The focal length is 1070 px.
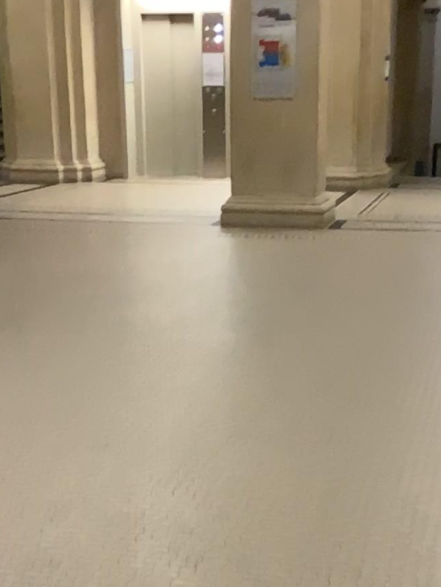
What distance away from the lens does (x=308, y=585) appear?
9.70ft

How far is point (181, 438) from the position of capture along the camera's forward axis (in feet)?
13.7

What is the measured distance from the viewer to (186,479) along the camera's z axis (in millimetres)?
3769

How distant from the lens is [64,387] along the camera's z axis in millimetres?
4858
